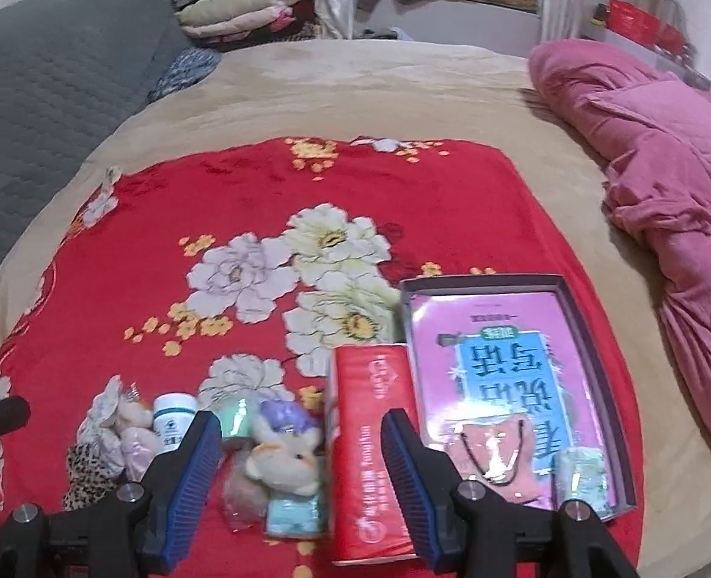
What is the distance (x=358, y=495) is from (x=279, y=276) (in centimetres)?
32.1

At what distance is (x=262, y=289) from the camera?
47.6 centimetres

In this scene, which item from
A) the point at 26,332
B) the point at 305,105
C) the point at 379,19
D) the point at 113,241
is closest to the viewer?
the point at 26,332

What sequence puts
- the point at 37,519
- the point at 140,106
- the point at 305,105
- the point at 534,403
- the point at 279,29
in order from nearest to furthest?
the point at 37,519, the point at 534,403, the point at 305,105, the point at 140,106, the point at 279,29

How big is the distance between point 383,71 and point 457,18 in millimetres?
1846

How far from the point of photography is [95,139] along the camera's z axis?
0.879m

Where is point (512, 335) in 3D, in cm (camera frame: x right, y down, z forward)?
(18.9, 5.1, 42.0)

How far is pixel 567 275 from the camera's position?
0.483m

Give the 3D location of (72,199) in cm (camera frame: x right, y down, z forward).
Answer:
(-64.7, -22.9, 67.3)

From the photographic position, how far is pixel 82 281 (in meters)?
0.496

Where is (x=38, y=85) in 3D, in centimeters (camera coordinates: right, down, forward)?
(-82.1, -59.2, 62.8)

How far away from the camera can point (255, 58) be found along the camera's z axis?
1.320 m

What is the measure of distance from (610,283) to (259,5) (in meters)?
1.847

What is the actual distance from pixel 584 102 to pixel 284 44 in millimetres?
1303

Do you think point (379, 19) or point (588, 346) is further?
point (379, 19)

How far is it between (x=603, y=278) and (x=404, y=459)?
55.5cm

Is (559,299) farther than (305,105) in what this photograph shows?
No

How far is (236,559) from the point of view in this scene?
25.3 cm

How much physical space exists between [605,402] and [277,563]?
1.223 feet

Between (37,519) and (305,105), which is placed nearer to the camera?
(37,519)

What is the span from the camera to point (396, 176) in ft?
2.057

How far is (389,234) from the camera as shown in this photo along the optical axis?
1.767 ft

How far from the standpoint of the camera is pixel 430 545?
6.6cm
